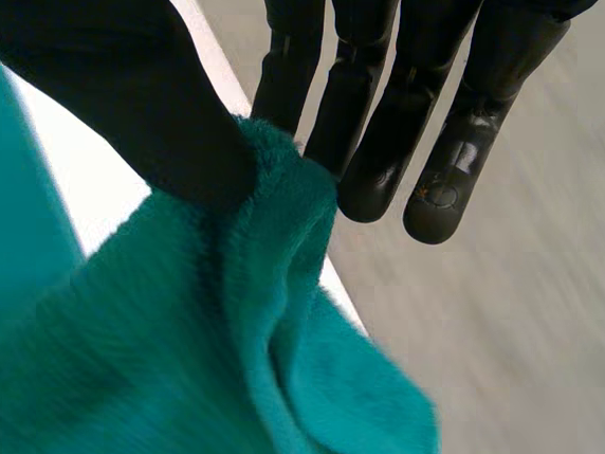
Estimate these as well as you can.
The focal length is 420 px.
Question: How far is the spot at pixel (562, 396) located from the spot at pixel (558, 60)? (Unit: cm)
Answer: Estimated: 43 centimetres.

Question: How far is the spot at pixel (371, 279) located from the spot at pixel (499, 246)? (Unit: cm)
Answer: Estimated: 19 centimetres.

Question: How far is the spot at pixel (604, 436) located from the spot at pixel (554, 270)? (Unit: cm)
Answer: Estimated: 21 centimetres.

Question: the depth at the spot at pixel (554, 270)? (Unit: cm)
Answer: The spot at pixel (554, 270) sits about 53 centimetres away.

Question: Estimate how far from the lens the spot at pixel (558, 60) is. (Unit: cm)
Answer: I'd say 54 centimetres.

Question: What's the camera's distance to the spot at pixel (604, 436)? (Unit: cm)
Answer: It's 50 centimetres away.

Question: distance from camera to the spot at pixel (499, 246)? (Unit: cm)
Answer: Estimated at 56 centimetres.

